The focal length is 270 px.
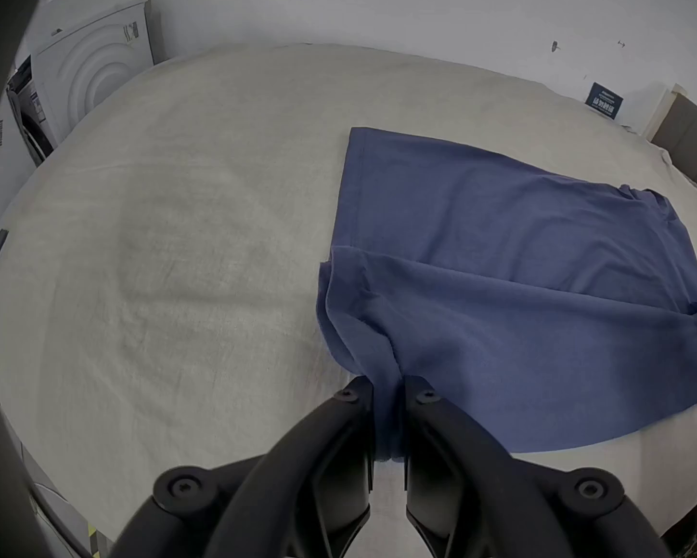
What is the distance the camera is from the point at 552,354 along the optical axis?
17.0 cm

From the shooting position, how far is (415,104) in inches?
14.84

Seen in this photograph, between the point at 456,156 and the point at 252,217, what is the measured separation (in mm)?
239

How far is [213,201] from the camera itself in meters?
0.25

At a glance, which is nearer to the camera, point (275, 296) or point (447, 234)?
point (275, 296)

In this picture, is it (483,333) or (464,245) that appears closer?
(483,333)

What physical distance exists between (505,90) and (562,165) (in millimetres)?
355

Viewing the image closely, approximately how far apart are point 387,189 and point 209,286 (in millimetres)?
186

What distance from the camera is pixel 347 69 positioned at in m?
0.48

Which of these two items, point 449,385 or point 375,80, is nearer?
point 449,385

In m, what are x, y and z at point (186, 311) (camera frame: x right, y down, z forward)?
(-0.129, 0.027, 0.194)

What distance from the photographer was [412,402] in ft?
0.28

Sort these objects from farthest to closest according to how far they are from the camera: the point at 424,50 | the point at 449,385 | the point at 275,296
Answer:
the point at 424,50, the point at 275,296, the point at 449,385

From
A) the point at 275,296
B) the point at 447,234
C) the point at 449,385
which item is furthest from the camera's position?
the point at 447,234

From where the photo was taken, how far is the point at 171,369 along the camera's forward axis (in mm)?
170

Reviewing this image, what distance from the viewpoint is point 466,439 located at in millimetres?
63

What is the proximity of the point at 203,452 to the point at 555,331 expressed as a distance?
277 millimetres

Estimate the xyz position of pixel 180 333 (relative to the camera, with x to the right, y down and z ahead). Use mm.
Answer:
(-130, 43, 185)

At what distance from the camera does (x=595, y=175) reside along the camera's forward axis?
0.31 metres

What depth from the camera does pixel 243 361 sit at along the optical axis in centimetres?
17.7

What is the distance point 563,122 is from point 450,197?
1.700 feet

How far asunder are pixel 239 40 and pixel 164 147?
873mm

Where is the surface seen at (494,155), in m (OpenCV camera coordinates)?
(0.183, -0.158, 0.291)
